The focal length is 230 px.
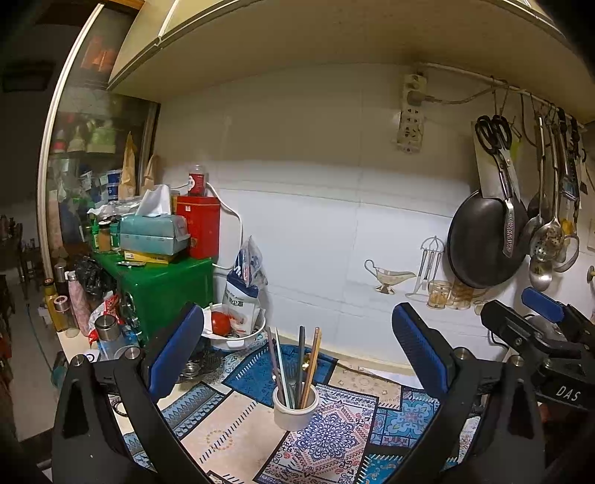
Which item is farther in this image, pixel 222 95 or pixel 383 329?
pixel 222 95

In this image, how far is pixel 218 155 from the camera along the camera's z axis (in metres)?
0.680

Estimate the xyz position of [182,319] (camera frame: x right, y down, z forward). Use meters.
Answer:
(-0.053, 0.037, 0.091)

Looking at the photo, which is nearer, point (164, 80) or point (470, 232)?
point (470, 232)

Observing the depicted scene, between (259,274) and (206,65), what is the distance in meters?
0.650

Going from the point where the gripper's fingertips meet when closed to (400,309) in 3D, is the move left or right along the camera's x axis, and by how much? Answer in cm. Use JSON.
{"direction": "right", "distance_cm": 5.1}

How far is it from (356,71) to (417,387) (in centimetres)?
88.3

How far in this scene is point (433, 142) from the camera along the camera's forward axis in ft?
1.429

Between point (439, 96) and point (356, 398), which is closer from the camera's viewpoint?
point (439, 96)

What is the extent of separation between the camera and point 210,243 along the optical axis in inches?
27.18

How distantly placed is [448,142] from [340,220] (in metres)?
0.342

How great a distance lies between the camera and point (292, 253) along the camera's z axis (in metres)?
0.629

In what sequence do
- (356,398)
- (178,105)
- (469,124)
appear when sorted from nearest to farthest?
(469,124) → (356,398) → (178,105)

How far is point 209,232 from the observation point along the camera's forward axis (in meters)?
0.680

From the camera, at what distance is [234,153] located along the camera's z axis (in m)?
0.654

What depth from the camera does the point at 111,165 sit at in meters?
0.694

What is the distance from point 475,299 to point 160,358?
0.647 meters

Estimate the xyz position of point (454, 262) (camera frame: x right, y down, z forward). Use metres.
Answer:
(0.354, 0.050, 0.427)

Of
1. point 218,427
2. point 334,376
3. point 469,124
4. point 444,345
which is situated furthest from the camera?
point 334,376

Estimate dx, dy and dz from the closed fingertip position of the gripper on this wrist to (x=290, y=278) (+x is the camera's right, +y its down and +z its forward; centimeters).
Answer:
(-2.0, 7.5, 51.5)

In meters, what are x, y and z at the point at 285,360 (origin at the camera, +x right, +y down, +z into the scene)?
(-0.036, 0.357, 0.609)

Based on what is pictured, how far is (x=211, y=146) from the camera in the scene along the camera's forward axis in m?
0.687

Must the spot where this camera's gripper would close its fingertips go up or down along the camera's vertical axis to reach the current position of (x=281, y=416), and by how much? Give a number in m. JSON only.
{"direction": "down", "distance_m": 0.319}

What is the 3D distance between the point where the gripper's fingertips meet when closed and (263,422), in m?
0.452

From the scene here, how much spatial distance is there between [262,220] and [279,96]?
14.54 inches

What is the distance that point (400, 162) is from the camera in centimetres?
47.9

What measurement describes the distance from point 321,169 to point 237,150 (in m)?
0.280
